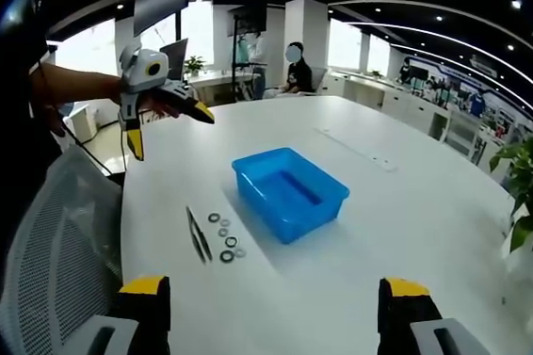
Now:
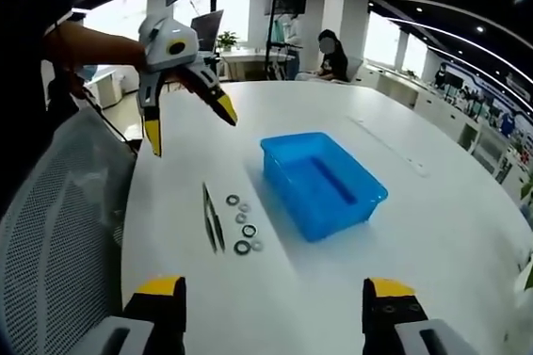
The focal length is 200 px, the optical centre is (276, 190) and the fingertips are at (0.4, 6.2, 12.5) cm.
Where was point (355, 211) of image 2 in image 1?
[323, 211]
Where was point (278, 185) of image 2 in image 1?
[252, 200]
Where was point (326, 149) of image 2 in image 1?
[292, 162]
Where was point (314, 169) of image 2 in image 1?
[283, 181]
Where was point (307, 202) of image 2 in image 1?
[279, 211]
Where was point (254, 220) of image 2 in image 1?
[235, 232]
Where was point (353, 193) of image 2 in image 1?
[320, 197]
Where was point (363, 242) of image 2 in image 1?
[335, 238]
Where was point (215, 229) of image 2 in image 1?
[201, 243]
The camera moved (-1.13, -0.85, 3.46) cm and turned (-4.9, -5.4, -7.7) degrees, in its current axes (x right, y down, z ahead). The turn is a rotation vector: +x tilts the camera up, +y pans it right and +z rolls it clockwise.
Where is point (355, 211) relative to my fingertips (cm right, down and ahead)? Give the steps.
In image 1: (323, 211)
Lens distortion: too large to triangulate
Depth ≈ 21.3 cm
Right of the camera ≈ 9.0 cm
Down from the camera ≈ 2.3 cm
From the fingertips = (right, down, depth) − fingertips = (9.0, 2.3, 21.3) − (0.4, 6.2, 12.5) = (8.6, -3.9, 8.8) cm
If I closed now, would that point be between the fingertips? no
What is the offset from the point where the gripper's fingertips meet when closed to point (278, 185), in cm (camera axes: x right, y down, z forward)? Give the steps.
In image 1: (252, 200)
Lens distortion: small
With the camera's turn undone = (252, 200) rotated by (4.9, 5.4, 7.7) degrees = (271, 181)
Parallax in x = 271 − 278 = -7 px, too small to triangulate
Depth ≈ 27.9 cm
Right of the camera = (x − centre x) × depth ÷ focal length = (278 − 276) × 27.9 ÷ 200 = 0.3 cm
Down from the camera = (y − centre y) × depth ÷ focal length = (185 − 190) × 27.9 ÷ 200 = -0.7 cm
From the fingertips = (right, down, depth) − fingertips = (0.3, -0.7, 27.9) − (0.4, 6.2, 12.5) = (-0.1, -6.9, 15.4) cm
If I closed now, would that point be between the fingertips? no
